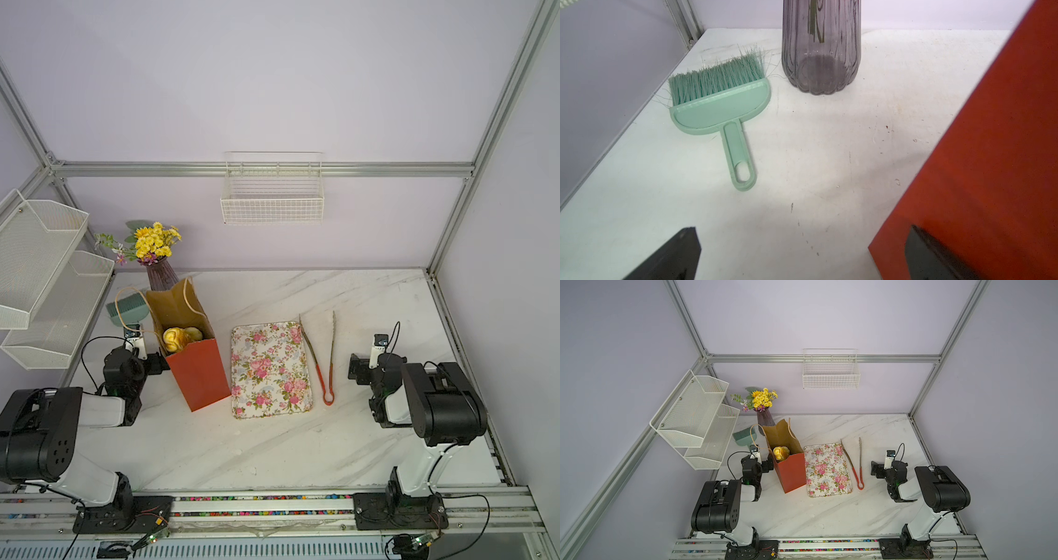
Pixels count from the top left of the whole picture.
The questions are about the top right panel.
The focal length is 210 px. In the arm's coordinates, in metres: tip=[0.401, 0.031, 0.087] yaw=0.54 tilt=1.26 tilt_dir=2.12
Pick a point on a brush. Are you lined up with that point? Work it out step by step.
Brush: pixel (717, 107)
Where the gripper would land if lowered vertically: (814, 277)
Offset right in the image ≈ -0.115 m
Offset up in the image ≈ 0.161 m
Image right, in the arm's axes = (cos(yaw), sin(yaw)) = (cos(0.54), sin(0.54)) = (0.858, 0.514)
Image up, in the arm's axes = (-sin(yaw), cos(yaw)) = (-0.514, 0.858)
Move = offset right · image right + offset up · image up = -0.115 · (0.858, 0.514) + 0.161 · (-0.514, 0.858) = (-0.181, 0.079) m
Goal = tip + move = (0.401, 0.031) + (-0.181, 0.079) = (0.220, 0.110) m
Length of the move = √((-0.181)² + 0.079²) = 0.197 m
Lined up (within 0.02 m)? 0.197 ≥ 0.02, so no
